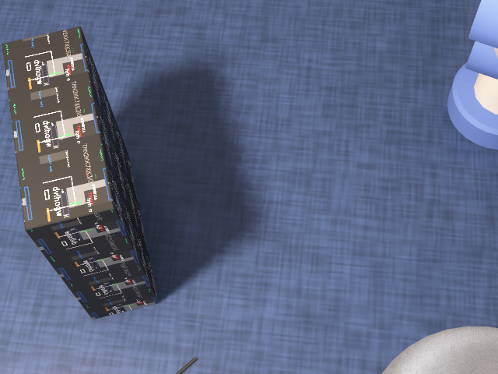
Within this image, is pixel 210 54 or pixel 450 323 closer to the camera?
pixel 450 323

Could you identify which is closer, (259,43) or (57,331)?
(57,331)

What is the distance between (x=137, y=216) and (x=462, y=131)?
340 millimetres

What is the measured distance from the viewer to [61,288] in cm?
73.4

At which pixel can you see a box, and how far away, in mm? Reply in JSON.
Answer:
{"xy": [76, 174], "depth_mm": 549}

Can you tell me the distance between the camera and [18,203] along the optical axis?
0.778m

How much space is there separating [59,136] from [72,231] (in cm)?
7.1

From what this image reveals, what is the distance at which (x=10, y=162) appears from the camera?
800mm

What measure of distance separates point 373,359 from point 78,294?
0.880 feet

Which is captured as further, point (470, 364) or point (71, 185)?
point (470, 364)

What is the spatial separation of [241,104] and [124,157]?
155mm

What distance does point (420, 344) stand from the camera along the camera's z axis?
2.226ft

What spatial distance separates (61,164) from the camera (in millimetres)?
553

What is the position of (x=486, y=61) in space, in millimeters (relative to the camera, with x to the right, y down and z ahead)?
(214, -113, 691)

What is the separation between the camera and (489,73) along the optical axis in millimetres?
705

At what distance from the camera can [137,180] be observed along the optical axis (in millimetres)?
784

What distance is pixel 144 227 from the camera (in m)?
0.760

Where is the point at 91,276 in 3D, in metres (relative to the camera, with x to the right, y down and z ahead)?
(-0.129, 0.073, 0.629)
